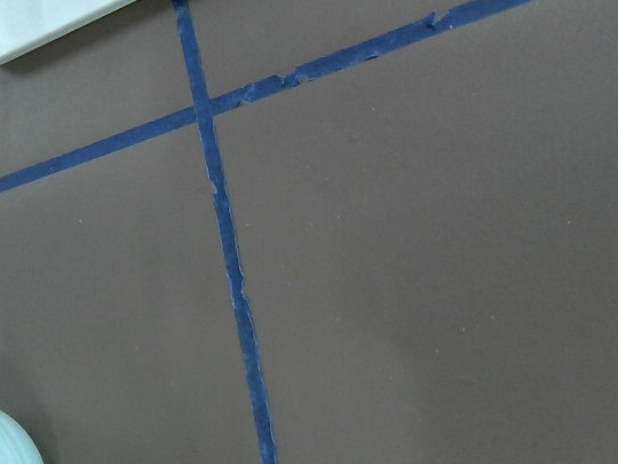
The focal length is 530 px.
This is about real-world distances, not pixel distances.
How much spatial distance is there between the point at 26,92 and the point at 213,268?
7.19 inches

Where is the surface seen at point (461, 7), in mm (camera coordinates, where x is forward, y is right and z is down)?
(251, 73, -107)

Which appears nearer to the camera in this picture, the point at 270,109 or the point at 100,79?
the point at 270,109

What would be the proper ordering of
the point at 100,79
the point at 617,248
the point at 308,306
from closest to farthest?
1. the point at 617,248
2. the point at 308,306
3. the point at 100,79

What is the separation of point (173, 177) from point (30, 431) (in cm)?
19.0

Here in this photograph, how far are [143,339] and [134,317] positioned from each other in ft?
0.05

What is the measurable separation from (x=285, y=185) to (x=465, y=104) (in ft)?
0.32

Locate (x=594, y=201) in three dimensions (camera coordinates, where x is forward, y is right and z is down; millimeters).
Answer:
(231, 123, -13)

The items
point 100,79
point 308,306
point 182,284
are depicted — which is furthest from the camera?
point 100,79

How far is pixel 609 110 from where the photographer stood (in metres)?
0.23

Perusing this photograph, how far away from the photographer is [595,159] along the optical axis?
231 mm

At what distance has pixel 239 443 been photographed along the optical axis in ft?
0.94

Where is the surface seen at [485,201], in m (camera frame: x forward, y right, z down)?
(0.246, 0.081, -0.014)

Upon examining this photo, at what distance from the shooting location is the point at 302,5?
0.28 m

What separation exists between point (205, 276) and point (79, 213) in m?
0.10

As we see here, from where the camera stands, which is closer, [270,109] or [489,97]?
[489,97]

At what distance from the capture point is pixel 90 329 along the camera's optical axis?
321 mm

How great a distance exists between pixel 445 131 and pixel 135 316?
202mm

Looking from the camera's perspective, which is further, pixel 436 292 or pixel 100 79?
pixel 100 79

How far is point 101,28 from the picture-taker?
0.32m

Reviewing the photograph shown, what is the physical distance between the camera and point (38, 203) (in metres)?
0.34

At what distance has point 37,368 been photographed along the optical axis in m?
0.34

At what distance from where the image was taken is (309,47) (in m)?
0.28
